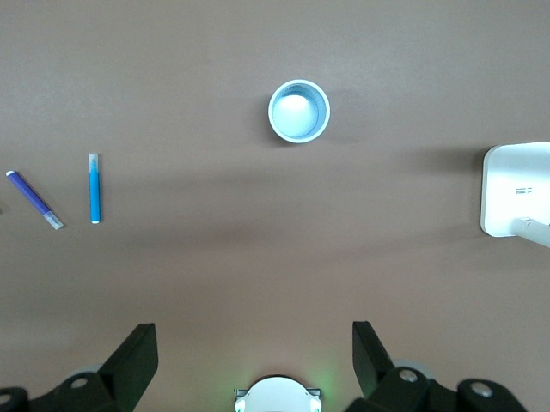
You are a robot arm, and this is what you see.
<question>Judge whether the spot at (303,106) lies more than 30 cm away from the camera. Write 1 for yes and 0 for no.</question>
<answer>1</answer>
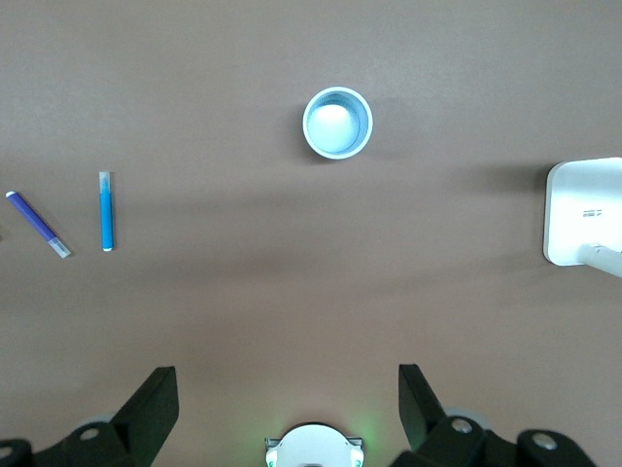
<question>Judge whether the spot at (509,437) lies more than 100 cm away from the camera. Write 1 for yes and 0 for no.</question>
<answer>0</answer>
